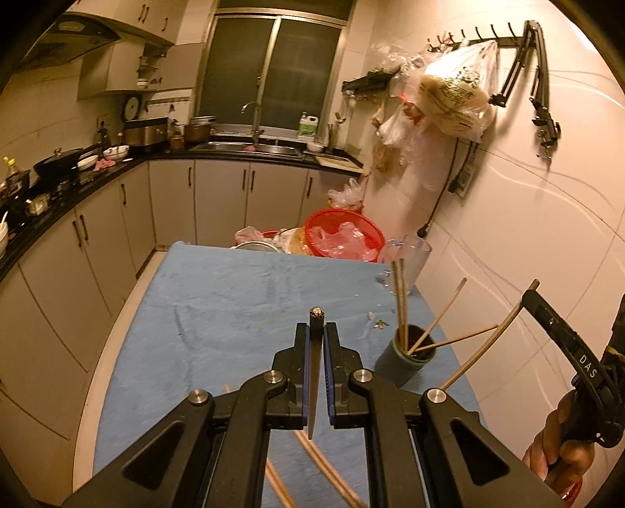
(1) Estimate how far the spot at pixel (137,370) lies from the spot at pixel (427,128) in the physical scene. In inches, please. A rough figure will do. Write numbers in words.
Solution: thirty-seven inches
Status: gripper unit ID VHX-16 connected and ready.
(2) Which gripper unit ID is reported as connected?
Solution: VHX-16
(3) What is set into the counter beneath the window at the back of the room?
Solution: A metal sink
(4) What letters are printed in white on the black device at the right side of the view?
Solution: DAS
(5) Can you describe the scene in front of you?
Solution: You are in a kitchen with pale cabinets and dark countertops running along the left and back walls. In front of your gripper is a table with a blue cover, holding a cup of sticks, some loose sticks, a clear jug and a red basket. Plastic bags hang on the tiled wall to the right, where a hand holds another black gripper device.
